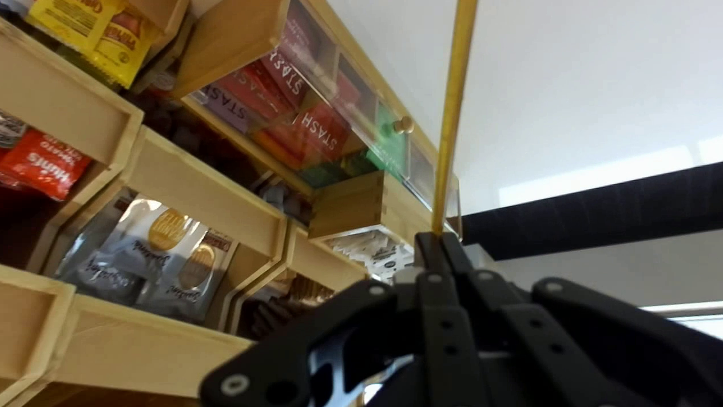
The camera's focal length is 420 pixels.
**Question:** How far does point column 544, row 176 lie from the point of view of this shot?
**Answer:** 54.1 centimeters.

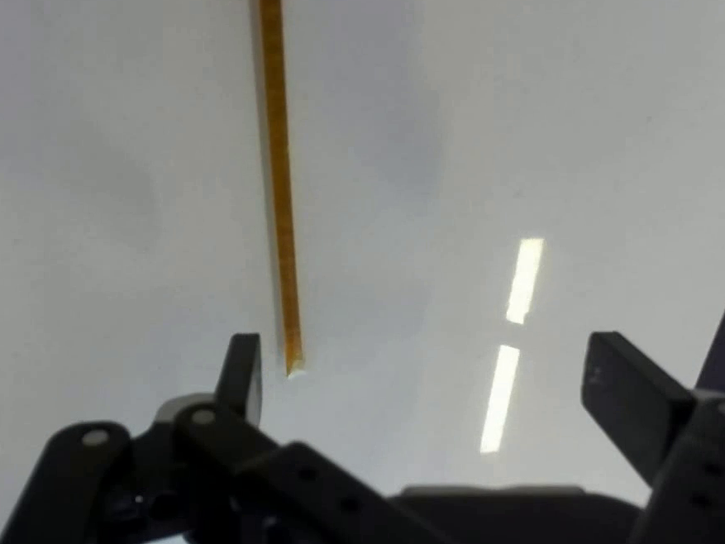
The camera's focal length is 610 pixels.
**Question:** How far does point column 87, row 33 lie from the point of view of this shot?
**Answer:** 14.7 centimeters.

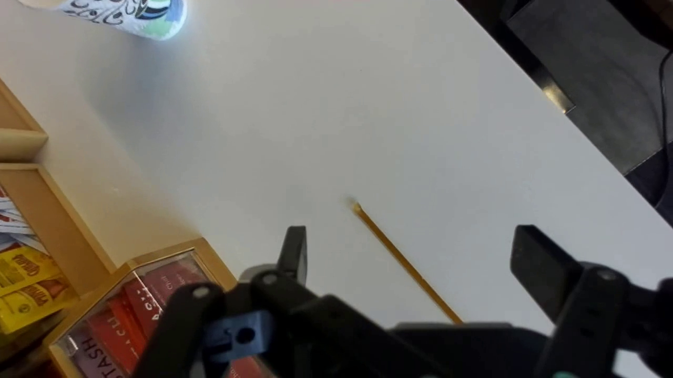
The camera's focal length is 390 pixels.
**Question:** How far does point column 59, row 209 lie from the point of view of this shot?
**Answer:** 39.6 centimeters.

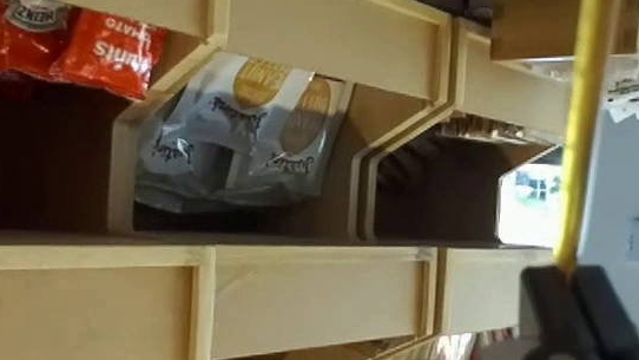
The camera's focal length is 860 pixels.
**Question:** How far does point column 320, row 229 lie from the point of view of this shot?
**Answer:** 51.7 centimeters.

